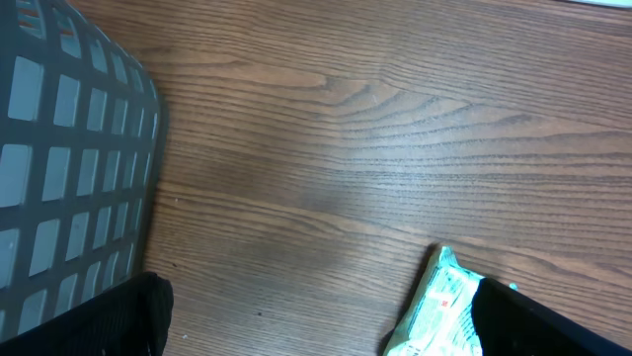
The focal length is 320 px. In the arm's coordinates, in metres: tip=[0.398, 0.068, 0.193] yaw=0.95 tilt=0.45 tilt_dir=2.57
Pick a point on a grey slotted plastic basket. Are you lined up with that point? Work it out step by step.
Grey slotted plastic basket: pixel (84, 113)
Spot straight below the gripper: (320, 215)
Gap right in the image: about -0.122 m
Gap up in the image: about 0.066 m
Image right, in the arm's axes = (cos(yaw), sin(yaw)) = (cos(0.95), sin(0.95)) = (0.582, 0.813)
Image up, in the arm's axes = (-sin(yaw), cos(yaw)) = (-0.813, 0.582)
Move = gap right * image right + gap up * image up = -0.122 * (0.582, 0.813) + 0.066 * (-0.813, 0.582) = (-0.125, -0.061) m
New position = tip + move = (0.398, 0.068) + (-0.125, -0.061) = (0.273, 0.007) m
Length of the move = sqrt((-0.125)^2 + (-0.061)^2) = 0.139 m
Lined up (within 0.02 m)? 0.139 >= 0.02, so no
